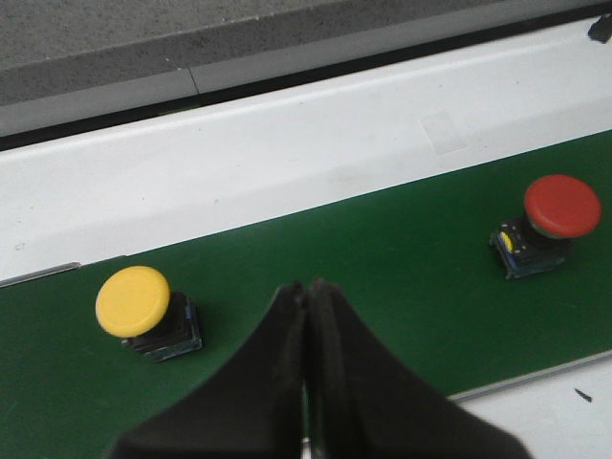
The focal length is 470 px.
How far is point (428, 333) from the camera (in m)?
0.293
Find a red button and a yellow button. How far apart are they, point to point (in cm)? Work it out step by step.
Red button: pixel (561, 205), depth ≈ 25.0 cm
Yellow button: pixel (132, 300), depth ≈ 23.6 cm
Difference across the image ≈ 22.7 cm
Depth difference = 25.0 - 23.6 = 1.4 cm
Distance = sqrt(difference across the image^2 + depth difference^2) = sqrt(22.7^2 + 1.4^2) = 22.7 cm
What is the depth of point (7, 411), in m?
0.290
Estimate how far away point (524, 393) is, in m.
0.337
